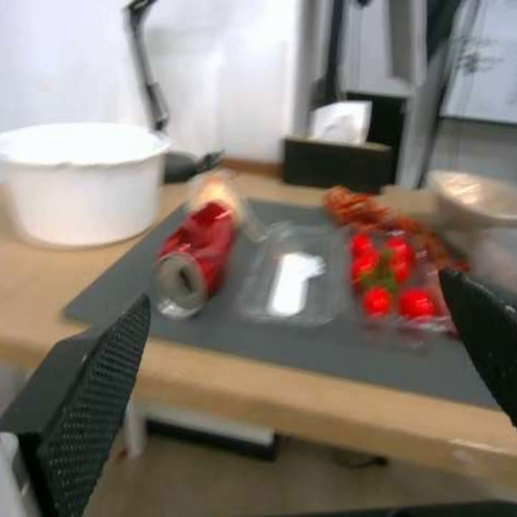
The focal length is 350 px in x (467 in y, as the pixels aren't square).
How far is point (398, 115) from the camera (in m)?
2.64
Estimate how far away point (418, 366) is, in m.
0.31
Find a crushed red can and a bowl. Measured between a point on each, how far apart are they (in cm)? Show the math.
Crushed red can: pixel (192, 255), depth ~ 33.8 cm
Bowl: pixel (82, 182), depth ~ 42.6 cm
Gap in the image plane ~ 16.7 cm
Depth gap = 42.6 - 33.8 = 8.8 cm
Distance = sqrt(gap in the image plane**2 + depth gap**2) = sqrt(16.7**2 + 8.8**2) = 18.9 cm
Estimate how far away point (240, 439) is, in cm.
121.9
